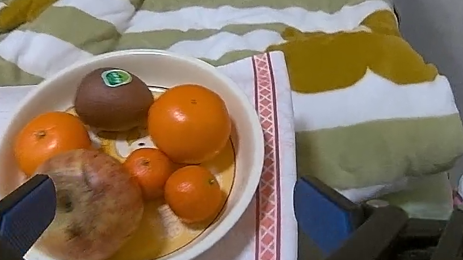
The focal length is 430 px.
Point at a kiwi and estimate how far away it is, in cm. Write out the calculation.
Pixel: (113, 97)
Endpoints: (107, 131), (120, 69)
Size in pixels = √((120 - 107)² + (131 - 69)²) = 63 px
Real size ≈ 5.0 cm
Distance from the camera = focal length × real size / size in pixels = 430 × 5.0 / 63 = 34.1 cm
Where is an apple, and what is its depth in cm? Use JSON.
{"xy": [92, 205], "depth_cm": 22.5}
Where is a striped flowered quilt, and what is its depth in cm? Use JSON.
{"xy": [108, 4], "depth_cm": 75.8}
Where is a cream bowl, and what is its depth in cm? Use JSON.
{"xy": [248, 128], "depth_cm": 29.8}
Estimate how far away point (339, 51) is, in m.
0.50
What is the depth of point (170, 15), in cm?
78.0
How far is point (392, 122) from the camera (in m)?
0.43
